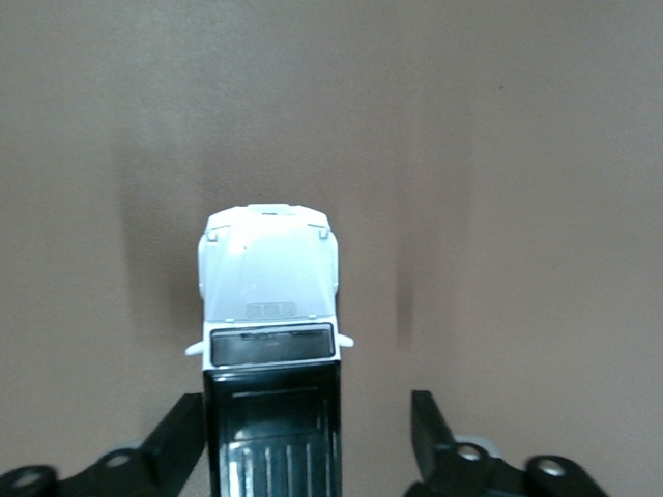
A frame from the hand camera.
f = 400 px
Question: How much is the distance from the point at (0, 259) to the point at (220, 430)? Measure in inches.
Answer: About 4.4 inches

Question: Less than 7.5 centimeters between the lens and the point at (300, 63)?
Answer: No

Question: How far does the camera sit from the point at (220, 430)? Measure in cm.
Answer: About 12.3 centimeters

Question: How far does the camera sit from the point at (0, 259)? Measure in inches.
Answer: About 6.1 inches

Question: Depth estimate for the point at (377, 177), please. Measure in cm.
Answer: About 17.7 centimeters

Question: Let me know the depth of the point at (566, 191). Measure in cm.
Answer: About 19.4 centimeters

